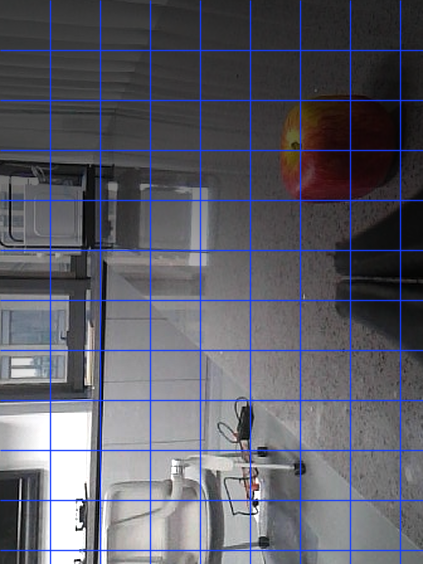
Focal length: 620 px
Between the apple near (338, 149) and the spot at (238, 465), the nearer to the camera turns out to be the apple near (338, 149).
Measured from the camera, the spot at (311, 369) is 0.53 m away.
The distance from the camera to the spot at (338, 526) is 2.41 m.
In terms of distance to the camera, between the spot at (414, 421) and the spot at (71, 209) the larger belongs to the spot at (71, 209).
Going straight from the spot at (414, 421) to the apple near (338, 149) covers 0.17 m.
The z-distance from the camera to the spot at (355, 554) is 2.26 m.
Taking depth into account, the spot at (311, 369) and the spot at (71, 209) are 2.38 m apart.
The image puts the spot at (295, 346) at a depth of 0.57 m.
